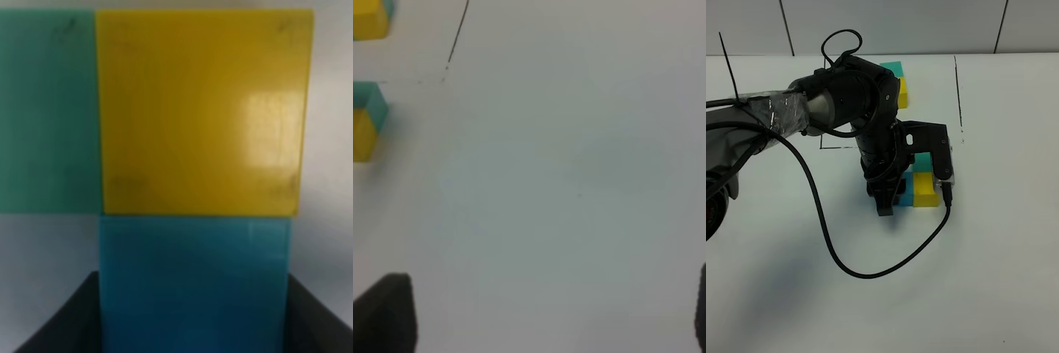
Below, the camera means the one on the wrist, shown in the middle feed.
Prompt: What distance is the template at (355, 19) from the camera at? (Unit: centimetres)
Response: roughly 54.8 cm

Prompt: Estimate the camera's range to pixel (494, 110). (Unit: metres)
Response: roughly 0.486 m

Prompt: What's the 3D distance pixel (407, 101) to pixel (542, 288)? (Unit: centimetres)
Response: roughly 27.3 cm

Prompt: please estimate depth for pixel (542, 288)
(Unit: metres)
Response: roughly 0.357 m

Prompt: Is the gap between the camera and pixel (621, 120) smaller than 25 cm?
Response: no

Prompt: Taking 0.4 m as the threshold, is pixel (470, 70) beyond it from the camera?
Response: yes

